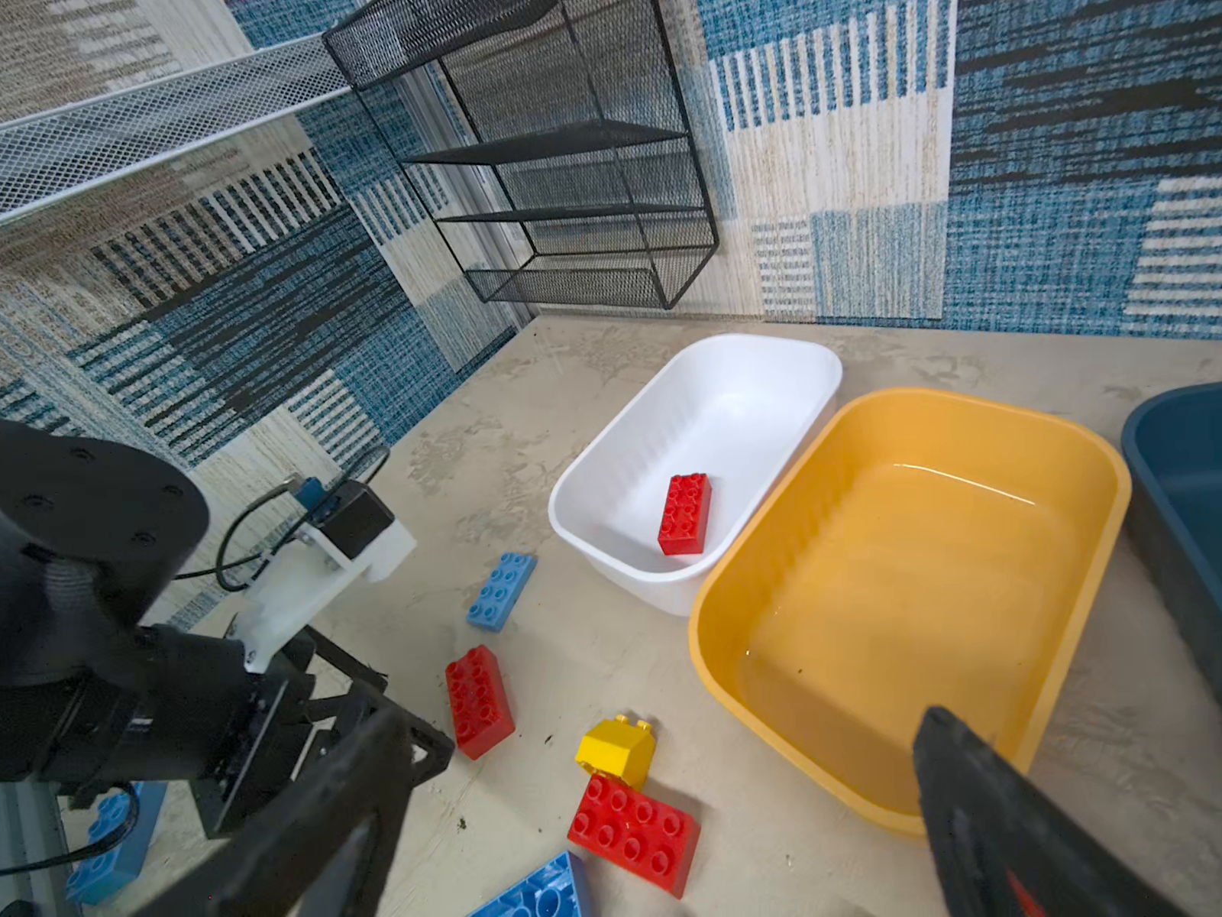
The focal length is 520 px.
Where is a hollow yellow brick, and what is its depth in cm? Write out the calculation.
Location: (619, 746)
Edge pixels: (585, 735), (651, 759)
Size in the image = √((651 - 585)² + (759 - 735)²) = 70 px
Real size ≈ 4.0 cm
Distance = focal length × real size / size in the image = 520 × 4.0 / 70 = 29.7 cm
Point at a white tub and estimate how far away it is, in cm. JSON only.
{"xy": [725, 415], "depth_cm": 50.7}
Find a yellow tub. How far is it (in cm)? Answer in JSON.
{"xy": [903, 587], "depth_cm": 33.0}
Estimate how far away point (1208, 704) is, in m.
0.248
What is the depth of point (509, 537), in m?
0.485
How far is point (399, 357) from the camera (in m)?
0.741
